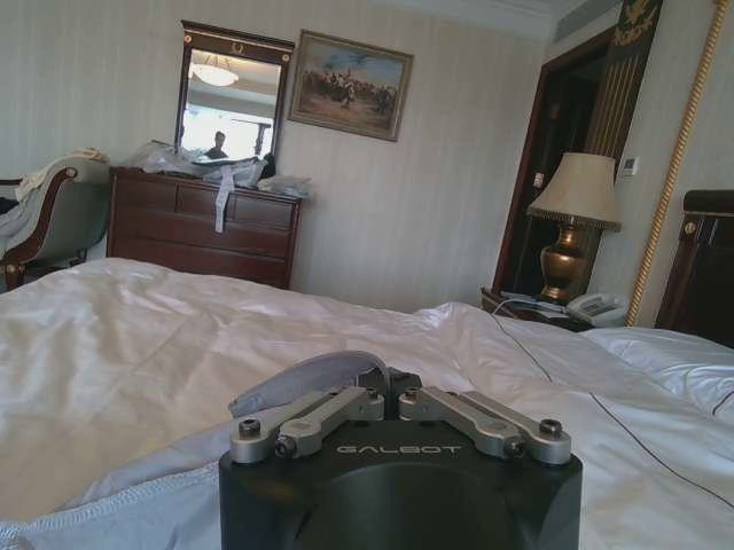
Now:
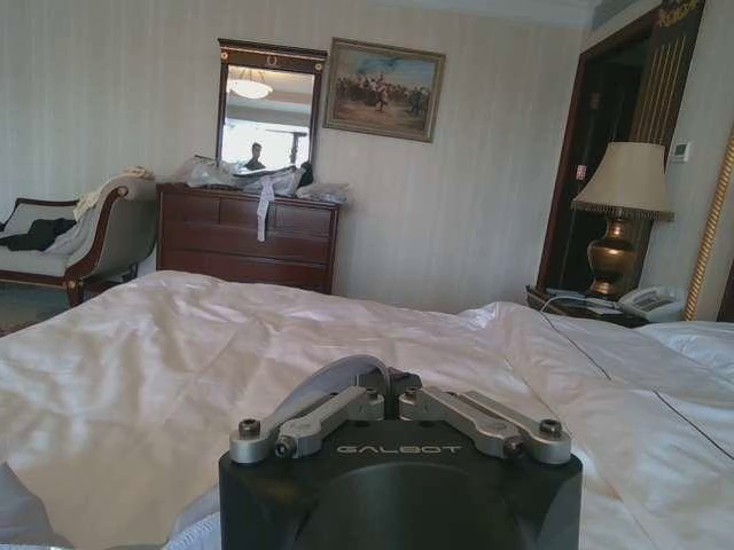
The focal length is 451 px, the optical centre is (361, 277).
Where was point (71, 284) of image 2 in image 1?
[10, 268]
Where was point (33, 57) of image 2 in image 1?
out of view
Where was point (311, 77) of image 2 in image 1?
[277, 68]
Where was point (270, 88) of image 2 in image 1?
[235, 76]
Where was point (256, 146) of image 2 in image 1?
[219, 134]
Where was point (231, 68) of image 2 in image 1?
[195, 52]
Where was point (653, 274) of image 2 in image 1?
[600, 281]
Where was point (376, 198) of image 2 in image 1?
[339, 195]
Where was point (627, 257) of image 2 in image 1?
[577, 264]
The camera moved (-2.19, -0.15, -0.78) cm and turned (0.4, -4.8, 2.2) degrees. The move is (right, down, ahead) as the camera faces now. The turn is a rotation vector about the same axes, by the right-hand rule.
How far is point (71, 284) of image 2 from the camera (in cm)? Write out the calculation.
In image 1: (10, 268)
Lens distortion: small
Without the rotation = (10, 268) rotated by (-0.4, 4.8, -2.2) degrees = (67, 284)
Disparity in x = 67 − 71 = -4 px, too small to triangulate
Estimated depth ≈ 268.0 cm
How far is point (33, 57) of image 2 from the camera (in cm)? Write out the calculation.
In image 1: out of view, so can't triangulate
Estimated depth ≈ 314.6 cm
